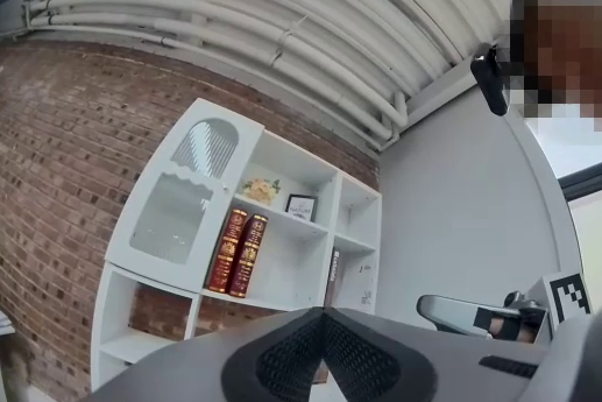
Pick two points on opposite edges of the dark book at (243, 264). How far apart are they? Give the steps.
Actual size ~ 26.7 cm
Opposite edges: (235, 295), (258, 215)
Size in the image = sqrt((258 - 235)**2 + (295 - 215)**2) = 83 px
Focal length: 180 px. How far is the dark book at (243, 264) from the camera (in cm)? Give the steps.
Depth = focal length * actual size / size in the image = 180 * 26.7 / 83 = 57.9 cm
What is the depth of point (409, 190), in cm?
118.2
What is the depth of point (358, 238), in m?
0.96
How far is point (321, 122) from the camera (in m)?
1.32
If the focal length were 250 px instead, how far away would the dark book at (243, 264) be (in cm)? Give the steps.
Depth = focal length * actual size / size in the image = 250 * 26.7 / 83 = 80.4 cm
